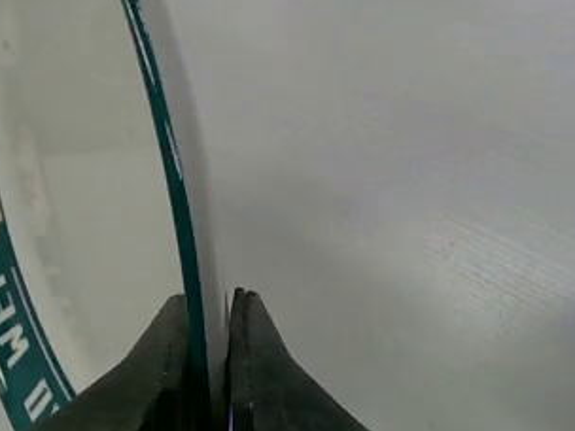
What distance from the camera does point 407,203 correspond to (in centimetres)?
41.7

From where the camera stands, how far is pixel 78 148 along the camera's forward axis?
216 millimetres

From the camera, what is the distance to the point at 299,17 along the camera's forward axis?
1.640 feet

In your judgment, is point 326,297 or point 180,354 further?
point 326,297

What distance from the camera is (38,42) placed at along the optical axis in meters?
0.216

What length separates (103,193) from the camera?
21.1cm

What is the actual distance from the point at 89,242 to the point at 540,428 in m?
0.232

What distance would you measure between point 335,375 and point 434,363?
0.969 ft

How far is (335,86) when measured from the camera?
46.8 cm

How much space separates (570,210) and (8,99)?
26.5 centimetres

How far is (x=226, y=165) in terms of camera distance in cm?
49.8

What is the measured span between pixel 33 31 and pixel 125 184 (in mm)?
58

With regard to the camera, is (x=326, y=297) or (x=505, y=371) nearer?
(x=505, y=371)

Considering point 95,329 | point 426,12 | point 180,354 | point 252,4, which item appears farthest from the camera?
point 252,4

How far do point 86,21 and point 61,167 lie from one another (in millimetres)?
52

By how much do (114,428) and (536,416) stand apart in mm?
304

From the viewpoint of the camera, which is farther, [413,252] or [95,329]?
[413,252]

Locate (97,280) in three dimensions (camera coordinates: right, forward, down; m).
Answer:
(-0.058, 0.226, 0.020)

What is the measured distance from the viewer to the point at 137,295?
209mm

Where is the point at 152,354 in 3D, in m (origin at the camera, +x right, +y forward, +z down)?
(-0.022, 0.118, 0.022)

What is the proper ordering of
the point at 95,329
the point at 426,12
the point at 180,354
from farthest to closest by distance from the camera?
1. the point at 426,12
2. the point at 95,329
3. the point at 180,354

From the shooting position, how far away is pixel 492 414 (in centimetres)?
36.0

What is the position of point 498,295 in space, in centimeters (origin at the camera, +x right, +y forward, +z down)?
(10.4, 37.5, 4.0)
